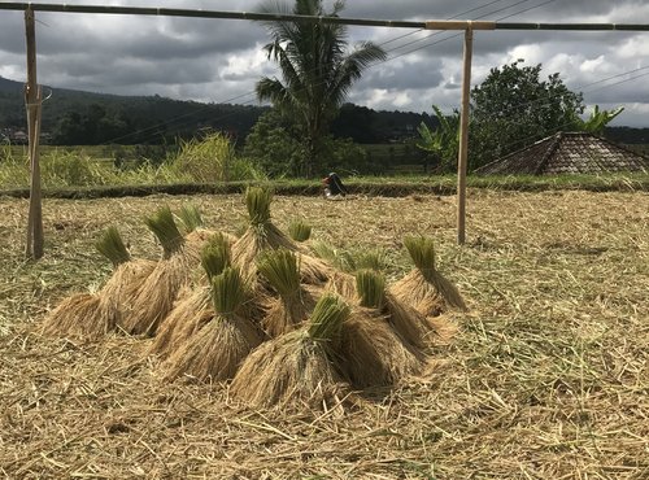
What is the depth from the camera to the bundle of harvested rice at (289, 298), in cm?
292.6
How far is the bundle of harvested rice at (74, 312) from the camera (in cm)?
346.3
